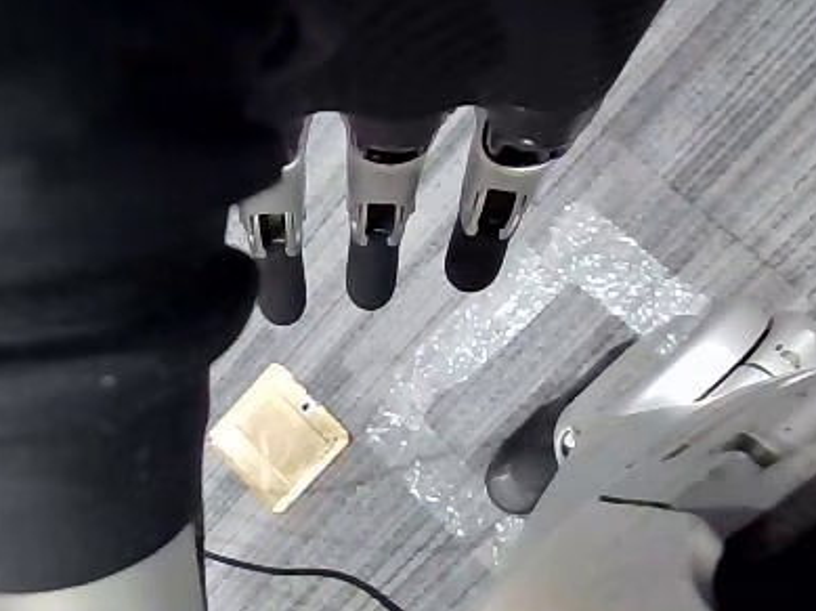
please estimate depth for the brass plate @ (280, 437)
1) 4.2 inches 2) 13.3 inches 3) 23.5 inches 4) 7.5 inches
3)
Not the length, the width: how wide is the brass plate @ (280, 437)?
1) 8.1 inches 2) 4.0 inches 3) 16.1 inches
2)
